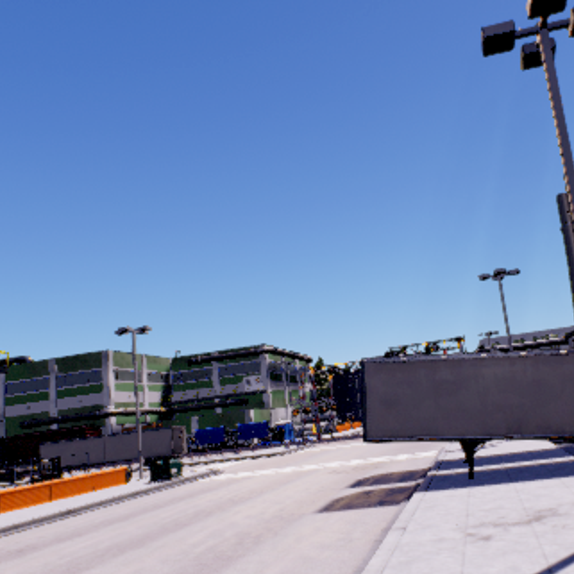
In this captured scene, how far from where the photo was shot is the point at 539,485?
14.3 meters

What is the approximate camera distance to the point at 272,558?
1182cm

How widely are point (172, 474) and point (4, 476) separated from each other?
38.3 metres

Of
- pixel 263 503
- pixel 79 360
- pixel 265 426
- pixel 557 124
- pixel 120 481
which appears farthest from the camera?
pixel 79 360

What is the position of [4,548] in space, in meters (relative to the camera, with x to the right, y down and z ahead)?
(-8.60, 8.25, 18.81)

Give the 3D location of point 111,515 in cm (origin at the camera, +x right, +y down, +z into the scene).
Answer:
(-669, 915, 2326)

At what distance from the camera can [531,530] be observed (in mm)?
9734

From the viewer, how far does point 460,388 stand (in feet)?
59.0

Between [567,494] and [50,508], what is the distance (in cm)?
2283

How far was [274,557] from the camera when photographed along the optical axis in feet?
39.2

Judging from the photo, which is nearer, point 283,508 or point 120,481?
point 283,508

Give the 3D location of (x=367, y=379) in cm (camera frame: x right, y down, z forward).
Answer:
(285, 324, 1907)

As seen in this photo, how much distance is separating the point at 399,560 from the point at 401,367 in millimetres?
10015

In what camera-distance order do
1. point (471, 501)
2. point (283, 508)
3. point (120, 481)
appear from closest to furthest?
point (471, 501) → point (283, 508) → point (120, 481)

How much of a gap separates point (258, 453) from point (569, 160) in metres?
47.8

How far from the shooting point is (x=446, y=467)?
2142 centimetres

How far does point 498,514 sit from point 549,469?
6.72m

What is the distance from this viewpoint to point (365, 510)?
1596 centimetres

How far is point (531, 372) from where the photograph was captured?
17366 mm

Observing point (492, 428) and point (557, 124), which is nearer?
point (557, 124)

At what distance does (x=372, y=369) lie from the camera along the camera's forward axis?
62.6ft

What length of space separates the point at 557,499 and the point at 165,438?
50.2 metres

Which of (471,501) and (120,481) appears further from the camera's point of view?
(120,481)
